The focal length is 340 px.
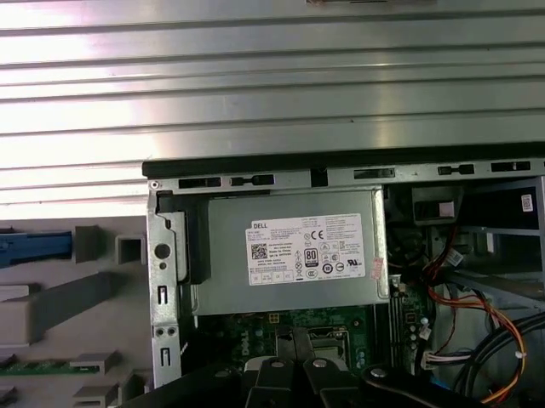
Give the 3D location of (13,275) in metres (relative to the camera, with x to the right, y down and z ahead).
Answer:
(-0.283, 0.074, 0.363)

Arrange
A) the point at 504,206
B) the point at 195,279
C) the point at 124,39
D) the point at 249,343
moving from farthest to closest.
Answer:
the point at 124,39 → the point at 249,343 → the point at 504,206 → the point at 195,279

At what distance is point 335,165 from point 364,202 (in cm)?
3.3

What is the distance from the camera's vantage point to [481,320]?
0.380 m

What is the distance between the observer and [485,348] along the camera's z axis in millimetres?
299

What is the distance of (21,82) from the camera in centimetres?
38.0

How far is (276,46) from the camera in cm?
38.6

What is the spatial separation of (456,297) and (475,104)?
0.737 ft

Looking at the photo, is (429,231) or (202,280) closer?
(202,280)

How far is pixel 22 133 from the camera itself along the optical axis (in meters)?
0.378

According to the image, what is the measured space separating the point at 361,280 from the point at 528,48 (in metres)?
0.380

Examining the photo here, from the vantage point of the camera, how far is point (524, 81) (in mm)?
393

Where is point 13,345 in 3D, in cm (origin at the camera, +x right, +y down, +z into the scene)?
(-17.9, 9.5, 22.9)

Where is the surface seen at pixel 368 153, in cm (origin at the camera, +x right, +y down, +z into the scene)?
(6.1, -3.5, 21.6)

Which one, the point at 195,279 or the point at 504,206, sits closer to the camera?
the point at 195,279

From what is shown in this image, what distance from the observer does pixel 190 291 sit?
21.9 centimetres

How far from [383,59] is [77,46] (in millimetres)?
354

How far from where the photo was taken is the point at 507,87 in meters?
0.392

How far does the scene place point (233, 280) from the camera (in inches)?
8.68

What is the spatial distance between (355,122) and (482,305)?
22.7cm

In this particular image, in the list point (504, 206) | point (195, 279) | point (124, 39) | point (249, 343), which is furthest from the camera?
point (124, 39)

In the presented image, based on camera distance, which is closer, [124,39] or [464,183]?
[464,183]

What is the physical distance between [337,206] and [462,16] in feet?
1.094
